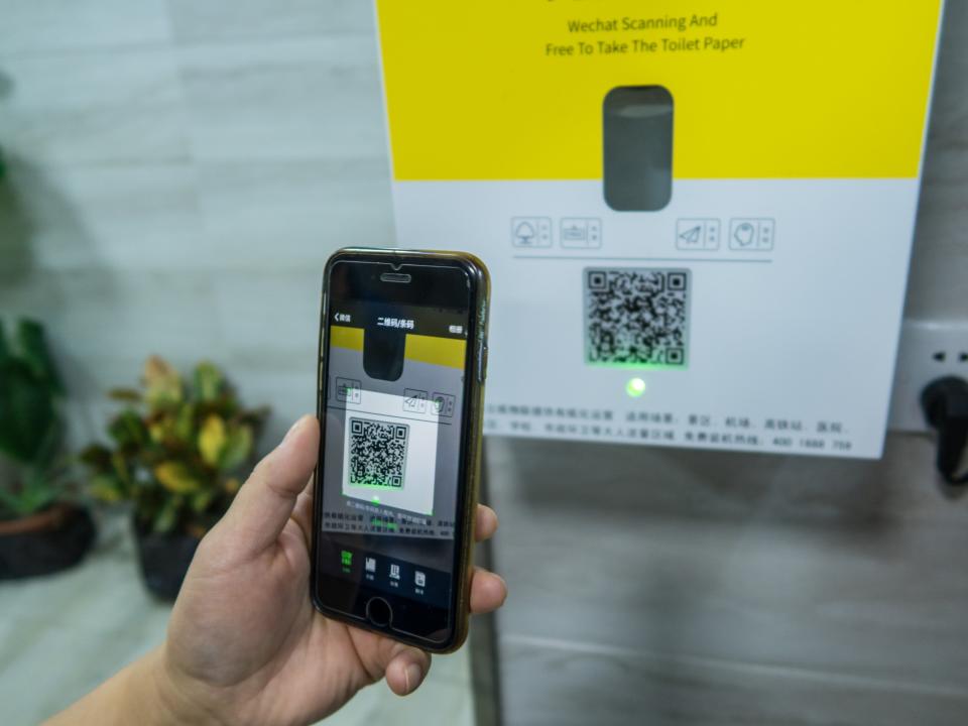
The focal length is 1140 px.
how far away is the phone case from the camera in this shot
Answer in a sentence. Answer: The camera is separated from the phone case by 39.4 centimeters.
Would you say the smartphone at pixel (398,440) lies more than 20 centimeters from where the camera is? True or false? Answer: true
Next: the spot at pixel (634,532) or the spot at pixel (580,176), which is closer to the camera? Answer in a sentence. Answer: Of the spot at pixel (580,176) and the spot at pixel (634,532), the one nearer the lens is the spot at pixel (580,176).
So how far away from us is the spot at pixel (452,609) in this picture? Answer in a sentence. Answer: The camera sees the spot at pixel (452,609) at a depth of 39.8 centimeters.
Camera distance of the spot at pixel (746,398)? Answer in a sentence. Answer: The spot at pixel (746,398) has a depth from the camera of 41.5 centimeters.
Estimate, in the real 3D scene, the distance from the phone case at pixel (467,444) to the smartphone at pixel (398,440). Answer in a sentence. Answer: Between the phone case at pixel (467,444) and the smartphone at pixel (398,440), the distance is 2.7 centimeters.
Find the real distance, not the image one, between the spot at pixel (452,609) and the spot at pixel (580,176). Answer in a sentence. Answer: The Euclidean distance from the spot at pixel (452,609) to the spot at pixel (580,176) measures 15.9 centimeters.
